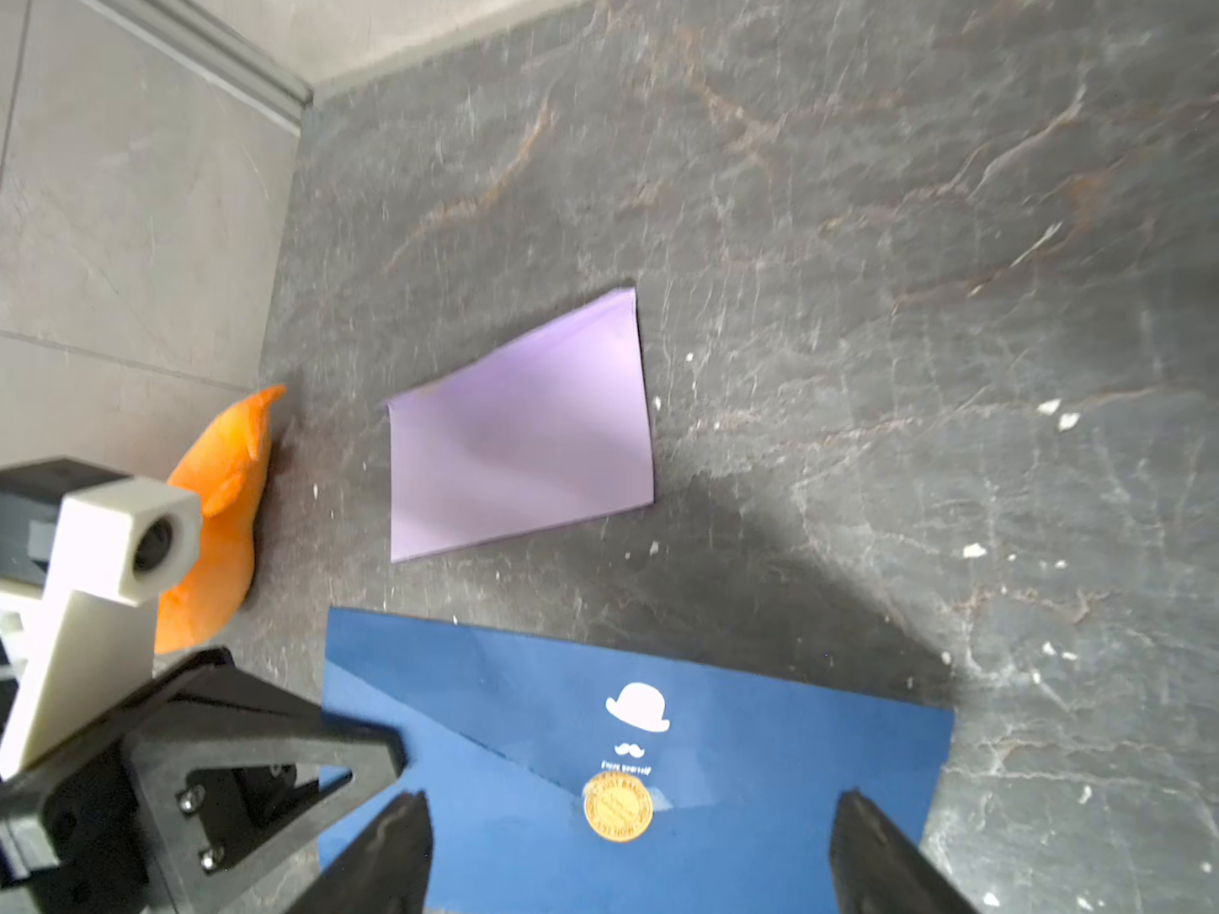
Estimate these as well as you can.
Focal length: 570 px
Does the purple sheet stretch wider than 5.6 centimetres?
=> Yep
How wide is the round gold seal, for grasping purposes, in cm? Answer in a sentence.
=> That'd be about 2.4 centimetres.
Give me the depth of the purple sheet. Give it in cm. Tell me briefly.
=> 33.7 centimetres from the camera.
